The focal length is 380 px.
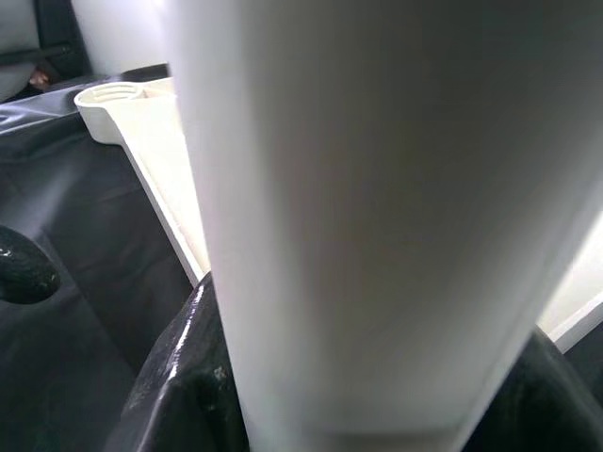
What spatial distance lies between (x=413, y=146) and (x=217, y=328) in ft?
0.142

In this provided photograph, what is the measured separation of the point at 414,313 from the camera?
0.185 feet

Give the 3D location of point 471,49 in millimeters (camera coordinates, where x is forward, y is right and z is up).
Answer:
(41, 18, 19)

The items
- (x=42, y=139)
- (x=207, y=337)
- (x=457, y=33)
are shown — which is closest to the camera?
(x=457, y=33)

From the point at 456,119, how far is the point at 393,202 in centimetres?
1.2

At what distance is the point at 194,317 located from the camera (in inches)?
2.59

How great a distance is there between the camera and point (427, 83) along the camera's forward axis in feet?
0.140

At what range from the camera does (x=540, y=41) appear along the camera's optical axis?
0.040 meters

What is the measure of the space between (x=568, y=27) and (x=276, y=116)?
1.30 inches

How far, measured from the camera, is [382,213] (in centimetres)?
5.0

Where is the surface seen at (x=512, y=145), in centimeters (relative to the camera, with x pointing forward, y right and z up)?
(4.5, 2.5, 0.9)

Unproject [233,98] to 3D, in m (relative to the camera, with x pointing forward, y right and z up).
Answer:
(0.050, -0.009, 0.016)

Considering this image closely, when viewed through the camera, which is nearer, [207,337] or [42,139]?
[207,337]

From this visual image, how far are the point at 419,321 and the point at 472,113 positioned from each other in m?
0.031

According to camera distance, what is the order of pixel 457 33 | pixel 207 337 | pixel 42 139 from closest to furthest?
pixel 457 33 < pixel 207 337 < pixel 42 139

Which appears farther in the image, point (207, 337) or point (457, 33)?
point (207, 337)

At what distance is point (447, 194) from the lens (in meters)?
0.048

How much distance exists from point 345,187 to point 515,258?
0.027 meters

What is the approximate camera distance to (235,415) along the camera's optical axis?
0.199 ft

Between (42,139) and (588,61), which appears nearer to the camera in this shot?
(588,61)

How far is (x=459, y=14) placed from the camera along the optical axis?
40 mm

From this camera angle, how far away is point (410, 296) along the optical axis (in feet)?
0.180
